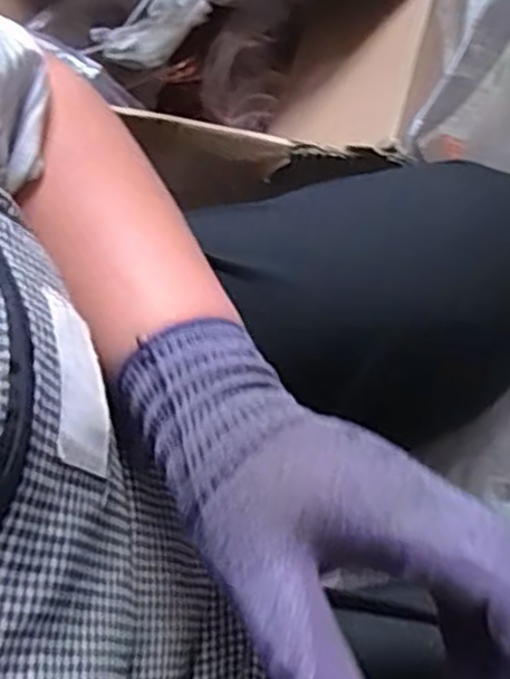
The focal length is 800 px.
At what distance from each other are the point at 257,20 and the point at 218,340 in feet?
2.192

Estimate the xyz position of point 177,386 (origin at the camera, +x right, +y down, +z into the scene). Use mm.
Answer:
(-30, 17, 313)

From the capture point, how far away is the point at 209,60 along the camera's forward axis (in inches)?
34.72

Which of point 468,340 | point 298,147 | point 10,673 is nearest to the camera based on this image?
point 10,673

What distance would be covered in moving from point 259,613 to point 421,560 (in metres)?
0.053

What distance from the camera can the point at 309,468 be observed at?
0.273 meters

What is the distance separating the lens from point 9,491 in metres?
0.244

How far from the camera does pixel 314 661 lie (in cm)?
24.6

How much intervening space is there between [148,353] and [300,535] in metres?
0.098

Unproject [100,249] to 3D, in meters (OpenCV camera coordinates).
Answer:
(-0.067, -0.040, 0.348)

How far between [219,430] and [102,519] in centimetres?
5.1

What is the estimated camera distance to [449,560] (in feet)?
0.840

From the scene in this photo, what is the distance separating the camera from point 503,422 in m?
0.537

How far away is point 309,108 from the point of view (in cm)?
85.4

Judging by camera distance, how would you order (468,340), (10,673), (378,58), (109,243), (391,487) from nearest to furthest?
(10,673), (391,487), (109,243), (468,340), (378,58)

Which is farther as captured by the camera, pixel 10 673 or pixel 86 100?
pixel 86 100

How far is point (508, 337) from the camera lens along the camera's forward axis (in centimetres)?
51.2

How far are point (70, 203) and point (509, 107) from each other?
0.361m

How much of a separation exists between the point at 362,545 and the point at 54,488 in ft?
0.331

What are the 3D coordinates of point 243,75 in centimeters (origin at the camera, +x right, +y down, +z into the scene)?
(-1.3, -30.5, 88.7)

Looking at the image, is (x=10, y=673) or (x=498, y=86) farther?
(x=498, y=86)

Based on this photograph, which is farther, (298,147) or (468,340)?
(298,147)

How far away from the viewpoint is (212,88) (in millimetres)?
908
